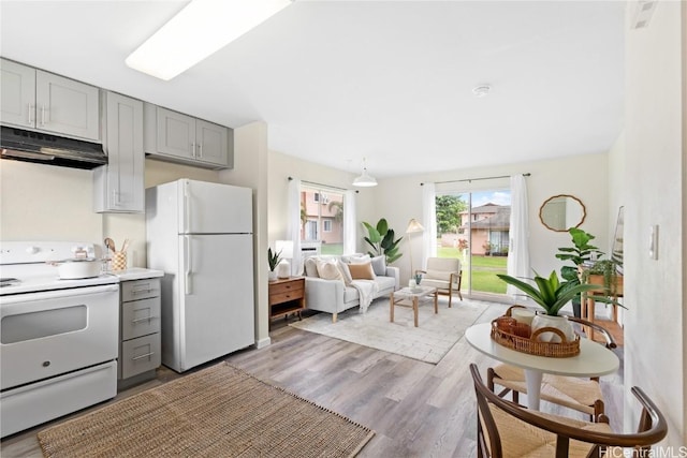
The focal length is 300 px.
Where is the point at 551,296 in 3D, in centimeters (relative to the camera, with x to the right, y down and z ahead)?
(93, 30, 133)

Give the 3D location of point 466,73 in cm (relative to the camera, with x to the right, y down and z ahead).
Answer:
(91, -116, 222)

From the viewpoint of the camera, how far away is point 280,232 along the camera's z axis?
4.52 meters

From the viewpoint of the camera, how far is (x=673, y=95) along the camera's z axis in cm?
91

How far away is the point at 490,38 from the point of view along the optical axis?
182cm

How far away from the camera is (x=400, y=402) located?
218 cm

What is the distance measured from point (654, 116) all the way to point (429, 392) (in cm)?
213

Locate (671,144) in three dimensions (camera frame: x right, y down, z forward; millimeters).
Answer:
(1015, -262, 925)

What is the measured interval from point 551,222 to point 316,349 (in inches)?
167

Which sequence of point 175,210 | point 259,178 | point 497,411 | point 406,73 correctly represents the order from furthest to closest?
point 259,178
point 175,210
point 406,73
point 497,411

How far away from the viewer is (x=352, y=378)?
100 inches

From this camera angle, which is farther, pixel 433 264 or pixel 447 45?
pixel 433 264

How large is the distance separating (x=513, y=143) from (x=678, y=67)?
342cm

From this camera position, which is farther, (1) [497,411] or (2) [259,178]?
(2) [259,178]

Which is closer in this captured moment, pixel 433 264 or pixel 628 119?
pixel 628 119

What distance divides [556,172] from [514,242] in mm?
1279

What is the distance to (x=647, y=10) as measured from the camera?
1030mm

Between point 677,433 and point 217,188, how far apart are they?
311 centimetres

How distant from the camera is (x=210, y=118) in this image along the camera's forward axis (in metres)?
3.11

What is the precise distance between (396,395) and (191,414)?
1.46 meters

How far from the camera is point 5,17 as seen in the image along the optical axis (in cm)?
163

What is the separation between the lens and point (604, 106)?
279cm

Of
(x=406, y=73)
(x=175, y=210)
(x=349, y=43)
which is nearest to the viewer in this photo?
(x=349, y=43)
